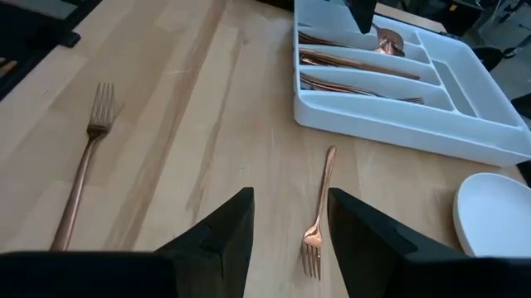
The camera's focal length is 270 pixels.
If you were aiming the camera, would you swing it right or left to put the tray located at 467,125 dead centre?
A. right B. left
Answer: A
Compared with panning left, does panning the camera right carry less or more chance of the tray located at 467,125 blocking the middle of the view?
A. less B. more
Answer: B
